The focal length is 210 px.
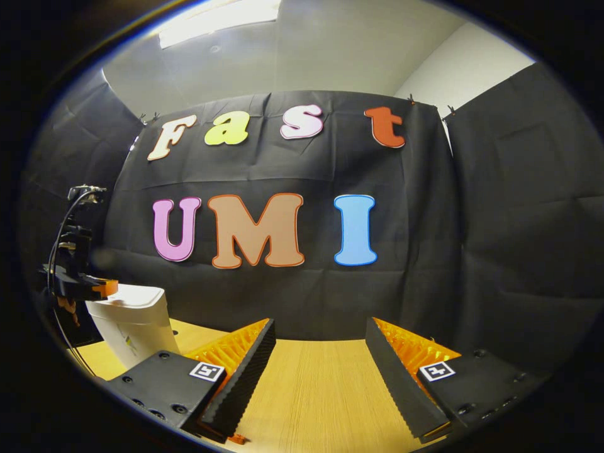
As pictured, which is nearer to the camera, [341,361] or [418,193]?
[341,361]

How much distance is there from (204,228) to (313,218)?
0.415m

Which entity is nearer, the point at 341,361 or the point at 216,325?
the point at 341,361

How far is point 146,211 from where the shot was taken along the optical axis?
0.715m

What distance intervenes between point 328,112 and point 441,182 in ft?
1.907

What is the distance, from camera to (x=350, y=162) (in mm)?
708

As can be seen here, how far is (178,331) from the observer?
62.7 cm

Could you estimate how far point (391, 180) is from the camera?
2.257ft

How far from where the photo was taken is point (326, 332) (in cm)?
64.3

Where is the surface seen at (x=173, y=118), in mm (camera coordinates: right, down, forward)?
(-724, -705, 839)

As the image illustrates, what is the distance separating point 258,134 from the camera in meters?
0.806

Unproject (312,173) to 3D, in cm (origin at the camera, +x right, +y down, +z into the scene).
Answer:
(3.5, -21.1, 70.9)

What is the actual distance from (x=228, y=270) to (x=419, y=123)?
105.8 centimetres

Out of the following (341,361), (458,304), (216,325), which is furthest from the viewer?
(216,325)

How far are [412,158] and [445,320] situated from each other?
731 millimetres

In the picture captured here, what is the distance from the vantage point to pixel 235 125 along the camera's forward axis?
0.821m

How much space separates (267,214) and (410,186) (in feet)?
1.720

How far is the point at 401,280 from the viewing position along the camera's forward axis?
622 millimetres

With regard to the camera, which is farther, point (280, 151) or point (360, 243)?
point (280, 151)

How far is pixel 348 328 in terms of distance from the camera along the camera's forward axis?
63.3 cm

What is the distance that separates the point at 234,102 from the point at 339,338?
1.296m

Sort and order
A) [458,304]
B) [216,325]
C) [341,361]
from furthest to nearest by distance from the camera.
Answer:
1. [216,325]
2. [458,304]
3. [341,361]

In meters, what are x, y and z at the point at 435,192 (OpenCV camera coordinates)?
(0.497, -0.159, 0.663)
